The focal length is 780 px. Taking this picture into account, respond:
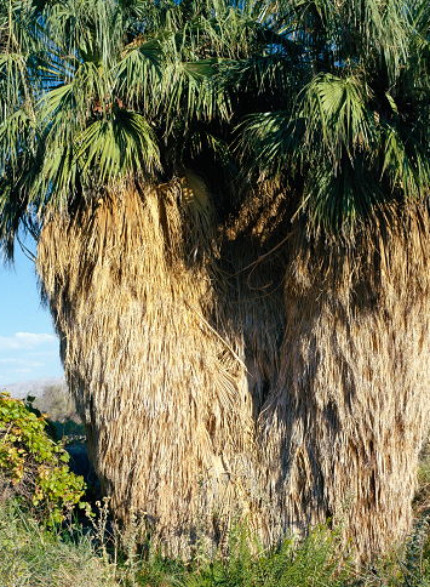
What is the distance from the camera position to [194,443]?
7.86 meters

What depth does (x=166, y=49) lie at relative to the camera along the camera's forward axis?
24.7ft

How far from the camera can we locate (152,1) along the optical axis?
26.3ft

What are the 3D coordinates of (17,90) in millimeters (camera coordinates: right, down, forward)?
(-1851, -1907, 7303)

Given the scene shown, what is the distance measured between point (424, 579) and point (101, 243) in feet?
14.0

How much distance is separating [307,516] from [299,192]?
3.25 meters

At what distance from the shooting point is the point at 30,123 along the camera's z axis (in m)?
7.29

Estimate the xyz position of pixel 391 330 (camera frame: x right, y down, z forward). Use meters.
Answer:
(1.72, 0.36, 7.55)

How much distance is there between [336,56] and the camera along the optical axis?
7.43 metres

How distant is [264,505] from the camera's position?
785 centimetres

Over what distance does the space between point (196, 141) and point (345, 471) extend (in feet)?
12.0

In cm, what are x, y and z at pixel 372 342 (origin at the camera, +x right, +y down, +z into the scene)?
(154, 48, 758)

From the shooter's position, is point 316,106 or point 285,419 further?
point 285,419

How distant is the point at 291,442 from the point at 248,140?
3026mm

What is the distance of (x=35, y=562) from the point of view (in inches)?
264

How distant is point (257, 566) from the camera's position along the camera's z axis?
286 inches

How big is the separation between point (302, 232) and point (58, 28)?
3.08 m

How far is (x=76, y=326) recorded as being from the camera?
798cm

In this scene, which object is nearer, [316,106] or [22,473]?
[316,106]

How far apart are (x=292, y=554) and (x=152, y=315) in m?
2.65
